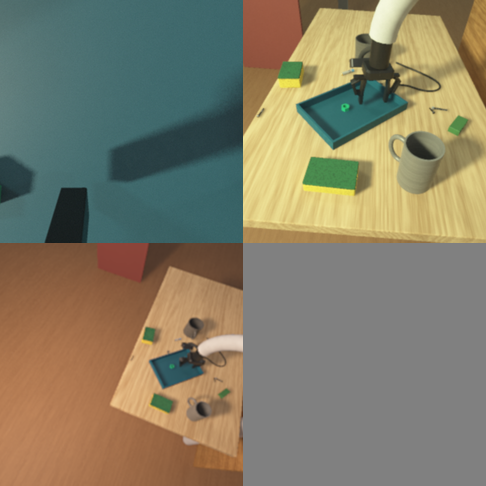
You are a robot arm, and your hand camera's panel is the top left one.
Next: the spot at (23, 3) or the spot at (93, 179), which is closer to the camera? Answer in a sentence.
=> The spot at (23, 3) is the nearer one.
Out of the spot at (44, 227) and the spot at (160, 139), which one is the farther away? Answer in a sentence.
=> I'd go with the spot at (44, 227).
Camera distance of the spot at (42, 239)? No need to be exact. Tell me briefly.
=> Roughly 12cm from the viewpoint.
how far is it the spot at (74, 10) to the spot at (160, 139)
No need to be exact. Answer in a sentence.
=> The distance is about 5cm.
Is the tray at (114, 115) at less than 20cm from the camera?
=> yes
